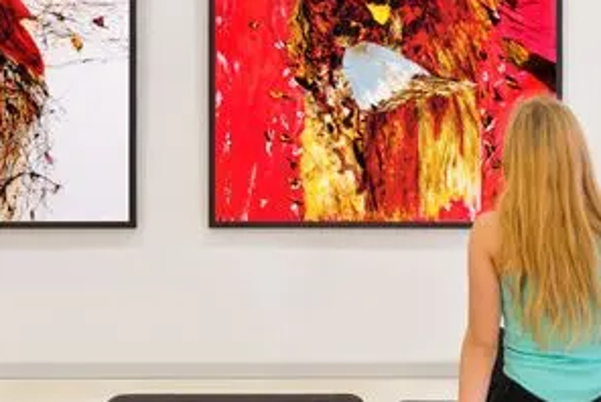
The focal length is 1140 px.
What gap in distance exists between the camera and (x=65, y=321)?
6298 mm

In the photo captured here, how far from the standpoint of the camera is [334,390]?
20.2 feet

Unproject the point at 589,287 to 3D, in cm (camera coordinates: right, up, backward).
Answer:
(74, -22, -297)

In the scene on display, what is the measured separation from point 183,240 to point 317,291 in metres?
0.80

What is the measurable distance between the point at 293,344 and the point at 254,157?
1.07m

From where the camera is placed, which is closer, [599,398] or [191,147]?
[599,398]

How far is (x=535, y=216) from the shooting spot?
296 centimetres

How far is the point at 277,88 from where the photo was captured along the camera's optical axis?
631 cm

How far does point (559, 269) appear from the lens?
2943 millimetres

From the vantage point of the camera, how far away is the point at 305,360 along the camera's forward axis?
6.36 m

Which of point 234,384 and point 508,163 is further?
point 234,384

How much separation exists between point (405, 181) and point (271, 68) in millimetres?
973

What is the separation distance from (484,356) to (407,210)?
11.2ft

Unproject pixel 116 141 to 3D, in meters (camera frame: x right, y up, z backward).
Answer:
(-1.02, 0.33, -6.28)

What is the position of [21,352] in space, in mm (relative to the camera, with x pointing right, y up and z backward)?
(-1568, -849, -6277)

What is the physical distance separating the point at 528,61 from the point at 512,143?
11.5ft

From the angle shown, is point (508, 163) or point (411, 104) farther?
point (411, 104)

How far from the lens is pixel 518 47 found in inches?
252

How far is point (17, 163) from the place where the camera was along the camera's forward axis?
623cm

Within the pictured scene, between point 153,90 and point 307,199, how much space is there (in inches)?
41.7

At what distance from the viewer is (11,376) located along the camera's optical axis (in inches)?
247
